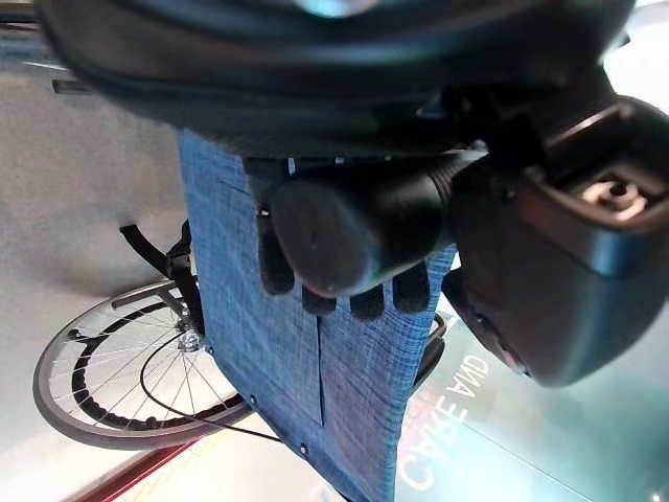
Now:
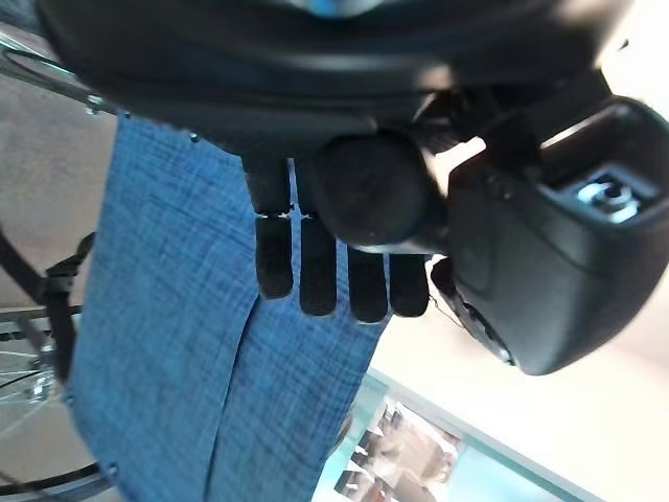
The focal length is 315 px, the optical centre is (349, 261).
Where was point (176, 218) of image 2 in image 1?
[240, 198]
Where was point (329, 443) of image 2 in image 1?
[406, 388]
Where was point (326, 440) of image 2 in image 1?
[403, 386]
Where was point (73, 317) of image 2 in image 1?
[196, 284]
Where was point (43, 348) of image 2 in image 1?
[182, 313]
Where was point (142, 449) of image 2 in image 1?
[269, 384]
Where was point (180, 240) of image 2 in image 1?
[249, 218]
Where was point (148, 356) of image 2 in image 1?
[254, 316]
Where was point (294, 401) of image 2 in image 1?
[369, 352]
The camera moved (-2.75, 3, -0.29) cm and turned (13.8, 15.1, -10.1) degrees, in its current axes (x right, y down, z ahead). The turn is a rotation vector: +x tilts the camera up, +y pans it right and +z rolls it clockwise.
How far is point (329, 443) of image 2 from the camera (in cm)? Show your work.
Same point in image 1: (406, 388)
Lens distortion: small
With the camera's turn undone = (406, 388) rotated by (-13.8, -15.1, 10.1) degrees = (291, 489)
Shift in y = 489 − 443 = 46 px
Pixels from centre = 489 − 261 = 228 px
Depth = (focal length × move down − pixels from centre × move ahead) ÷ shift = (315 × 3 − 228 × (-0.29)) ÷ 46 = (945 − (-66.12)) ÷ 46 = 1011.12 ÷ 46 = 22.0 cm
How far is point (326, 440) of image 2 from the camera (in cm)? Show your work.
Same point in image 1: (403, 386)
Lens distortion: small
With the camera's turn undone = (403, 386) rotated by (-13.8, -15.1, 10.1) degrees = (288, 486)
Shift in y = 486 − 440 = 46 px
Pixels from centre = 486 − 261 = 225 px
Depth = (focal length × move down − pixels from centre × move ahead) ÷ shift = (315 × 3 − 225 × (-0.29)) ÷ 46 = (945 − (-65.25)) ÷ 46 = 1010.25 ÷ 46 = 22.0 cm
